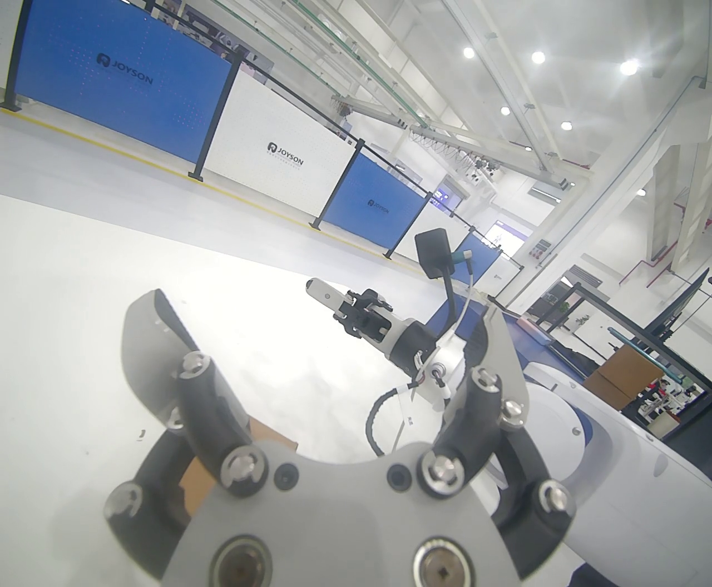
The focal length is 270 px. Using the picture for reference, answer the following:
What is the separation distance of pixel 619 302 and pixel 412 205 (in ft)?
19.96

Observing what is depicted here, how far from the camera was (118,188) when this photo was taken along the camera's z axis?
1.82 metres

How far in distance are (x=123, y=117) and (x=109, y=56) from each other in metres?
0.47

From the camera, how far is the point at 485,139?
5.88 m

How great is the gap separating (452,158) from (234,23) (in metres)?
5.08

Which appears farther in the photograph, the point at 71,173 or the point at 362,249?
the point at 362,249

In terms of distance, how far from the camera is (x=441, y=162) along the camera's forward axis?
617.5 cm

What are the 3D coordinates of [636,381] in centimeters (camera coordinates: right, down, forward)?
(58.6, 17.8, 49.2)

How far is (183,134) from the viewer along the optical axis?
2448 millimetres

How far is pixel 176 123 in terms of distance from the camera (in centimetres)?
237.0

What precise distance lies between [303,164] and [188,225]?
1.56m

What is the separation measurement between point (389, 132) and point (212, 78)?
184.74 inches

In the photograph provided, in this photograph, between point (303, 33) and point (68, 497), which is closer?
point (68, 497)

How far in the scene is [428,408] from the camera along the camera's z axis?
530 mm

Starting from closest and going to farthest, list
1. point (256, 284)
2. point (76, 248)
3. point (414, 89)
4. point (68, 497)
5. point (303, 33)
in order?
point (68, 497) < point (76, 248) < point (256, 284) < point (303, 33) < point (414, 89)

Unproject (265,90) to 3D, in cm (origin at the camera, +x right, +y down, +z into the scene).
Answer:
(-75.1, -188.1, 239.2)

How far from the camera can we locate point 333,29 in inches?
180.72

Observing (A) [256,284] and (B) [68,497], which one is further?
(A) [256,284]

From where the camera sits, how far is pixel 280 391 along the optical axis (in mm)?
371

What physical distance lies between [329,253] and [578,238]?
19.664 ft

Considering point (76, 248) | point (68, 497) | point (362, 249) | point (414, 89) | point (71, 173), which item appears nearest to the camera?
point (68, 497)

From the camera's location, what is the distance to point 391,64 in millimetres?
5217

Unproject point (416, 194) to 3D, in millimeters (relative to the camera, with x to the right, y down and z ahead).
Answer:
(1030, -1433, 3845)
